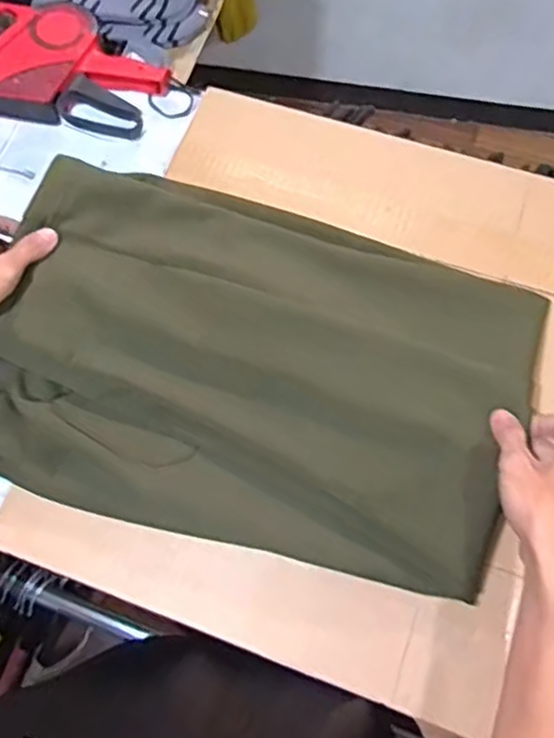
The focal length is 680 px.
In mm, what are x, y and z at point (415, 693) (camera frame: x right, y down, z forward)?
(108, 251, 538)

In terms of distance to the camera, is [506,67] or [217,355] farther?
[506,67]

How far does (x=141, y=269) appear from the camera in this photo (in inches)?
23.67

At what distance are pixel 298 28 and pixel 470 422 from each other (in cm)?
149.6

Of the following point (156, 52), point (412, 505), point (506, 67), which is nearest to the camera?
point (412, 505)

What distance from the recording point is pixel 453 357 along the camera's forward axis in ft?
1.928

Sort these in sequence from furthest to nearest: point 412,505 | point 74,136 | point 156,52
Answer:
point 156,52, point 74,136, point 412,505

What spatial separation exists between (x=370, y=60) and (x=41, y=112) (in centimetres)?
126.9

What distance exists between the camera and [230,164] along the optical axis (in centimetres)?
70.0

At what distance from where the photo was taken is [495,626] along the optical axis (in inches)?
21.65

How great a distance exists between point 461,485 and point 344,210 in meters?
0.296

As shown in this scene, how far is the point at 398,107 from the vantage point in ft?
6.052

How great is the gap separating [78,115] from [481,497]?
1.867ft

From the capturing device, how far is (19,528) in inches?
23.89

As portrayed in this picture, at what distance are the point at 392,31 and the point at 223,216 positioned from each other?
137.0 centimetres

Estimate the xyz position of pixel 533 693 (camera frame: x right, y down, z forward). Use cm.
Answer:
(16.5, 20.8, 44.3)

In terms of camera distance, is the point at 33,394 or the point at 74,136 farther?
the point at 74,136

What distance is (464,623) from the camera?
55.6 cm

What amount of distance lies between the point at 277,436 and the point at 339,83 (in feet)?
4.964

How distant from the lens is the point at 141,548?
60.6cm

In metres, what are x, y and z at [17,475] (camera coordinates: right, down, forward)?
(-0.220, 0.089, 0.589)

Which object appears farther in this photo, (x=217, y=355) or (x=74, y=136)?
(x=74, y=136)

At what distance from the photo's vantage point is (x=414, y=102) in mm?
1823
